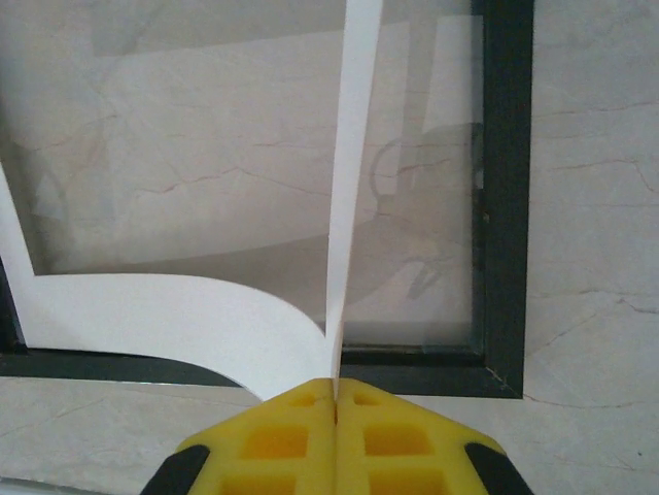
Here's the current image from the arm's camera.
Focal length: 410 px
The 3D distance between the point at (586,267) and the point at (179,441) comes to 28.2cm.
The distance between the lens and the white mat at (166,310) is 25.7cm.
The vector from the white mat at (166,310) to the point at (43,444) has a length of 17.6cm.
The camera is separated from the point at (140,255) by 25.9cm.
